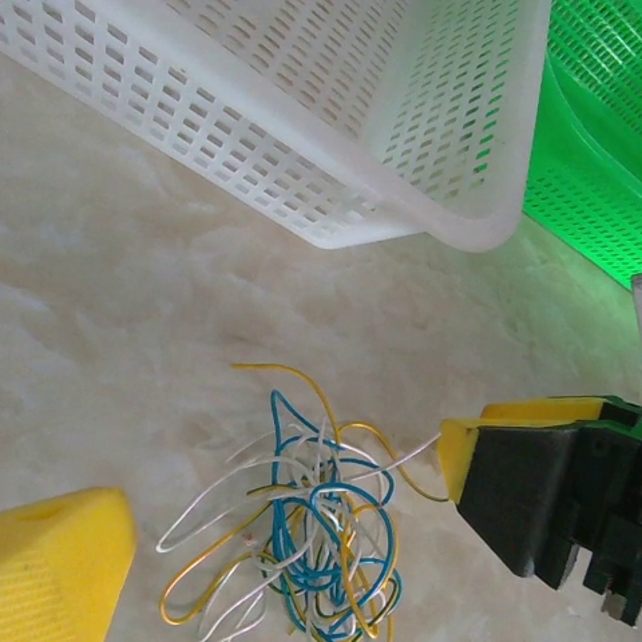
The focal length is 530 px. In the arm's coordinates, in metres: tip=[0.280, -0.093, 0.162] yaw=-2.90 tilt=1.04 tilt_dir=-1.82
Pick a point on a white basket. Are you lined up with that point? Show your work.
White basket: at (365, 121)
Going straight down, the gripper lands at: (155, 533)
Gap right in the picture ≈ 0.080 m
Gap up in the picture ≈ 0.244 m
Picture right, in the arm's axes = (cos(yaw), sin(yaw)) = (cos(-2.90), sin(-2.90)) = (-0.971, -0.239)
Picture up, in the arm's axes = (-sin(yaw), cos(yaw)) = (0.239, -0.971)
Move = gap right × picture right + gap up × picture up = 0.080 × (-0.971, -0.239) + 0.244 × (0.239, -0.971) = (-0.019, -0.256) m
Goal = tip + move = (0.280, -0.093) + (-0.019, -0.256) = (0.261, -0.349) m
Length of the move = √((-0.019)² + (-0.256)²) = 0.257 m
Lined up (within 0.02 m)? 0.257 ≥ 0.02, so no
